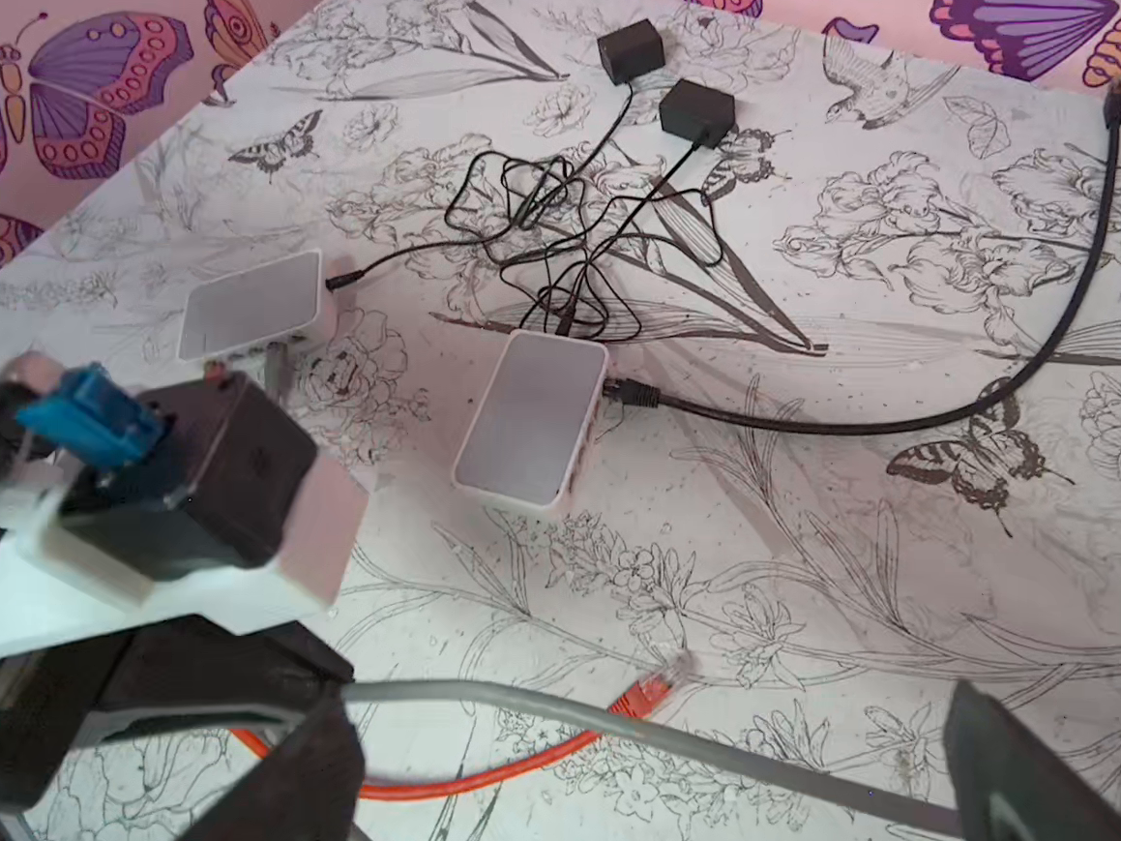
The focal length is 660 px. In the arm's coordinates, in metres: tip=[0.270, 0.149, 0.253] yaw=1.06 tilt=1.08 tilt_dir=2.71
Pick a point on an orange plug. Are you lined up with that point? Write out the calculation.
Orange plug: pixel (659, 677)
Where the gripper would land if lowered straight down: (722, 812)
Error right in the image: about -0.027 m
Error up in the image: about 0.052 m
Image right, in the arm's axes = (cos(yaw), sin(yaw)) = (cos(1.06), sin(1.06)) = (0.489, 0.872)
Image up, in the arm's axes = (-sin(yaw), cos(yaw)) = (-0.872, 0.489)
Move = error right * image right + error up * image up = -0.027 * (0.489, 0.872) + 0.052 * (-0.872, 0.489) = (-0.059, 0.002) m
New position = tip + move = (0.270, 0.149) + (-0.059, 0.002) = (0.211, 0.151) m
Distance to move = sqrt((-0.059)^2 + 0.002^2) = 0.059 m
Lined up (within 0.02 m)? 0.059 >= 0.02, so no
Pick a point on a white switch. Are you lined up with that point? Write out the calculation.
White switch: pixel (533, 416)
Where the gripper would land if lowered straight down: (722, 812)
Error right in the image: about -0.097 m
Error up in the image: about 0.185 m
Image right, in the arm's axes = (cos(yaw), sin(yaw)) = (cos(1.06), sin(1.06)) = (0.489, 0.872)
Image up, in the arm's axes = (-sin(yaw), cos(yaw)) = (-0.872, 0.489)
Move = error right * image right + error up * image up = -0.097 * (0.489, 0.872) + 0.185 * (-0.872, 0.489) = (-0.209, 0.006) m
New position = tip + move = (0.270, 0.149) + (-0.209, 0.006) = (0.061, 0.155) m
Distance to move = sqrt((-0.209)^2 + 0.006^2) = 0.209 m
Lined up (within 0.02 m)? 0.209 >= 0.02, so no
